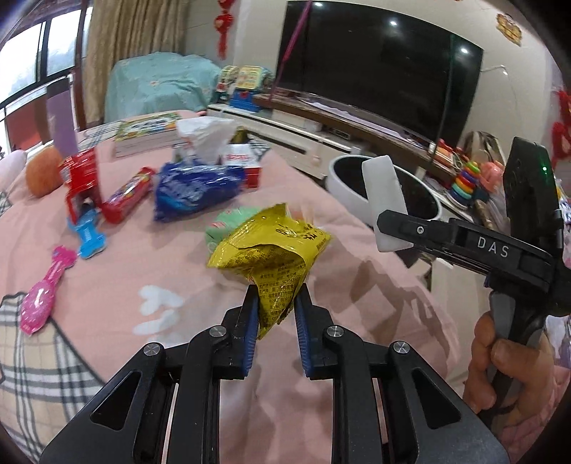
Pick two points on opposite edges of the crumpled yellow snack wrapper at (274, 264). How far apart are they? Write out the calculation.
True size ≈ 4.5 cm
Endpoints: (239, 225), (298, 291)
Size in the image = √((298 - 239)² + (291 - 225)²) = 89 px
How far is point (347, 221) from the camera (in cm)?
25.0
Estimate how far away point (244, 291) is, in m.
0.17
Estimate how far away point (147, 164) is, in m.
0.31
